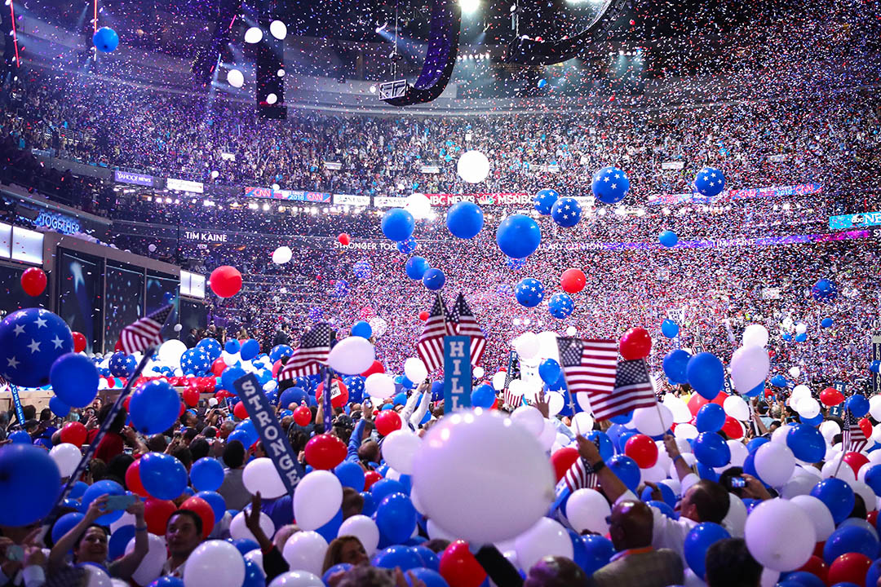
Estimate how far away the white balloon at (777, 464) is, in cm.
399.2
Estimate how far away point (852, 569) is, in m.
2.875
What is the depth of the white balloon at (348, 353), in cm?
514.1
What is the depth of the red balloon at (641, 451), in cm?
419.9
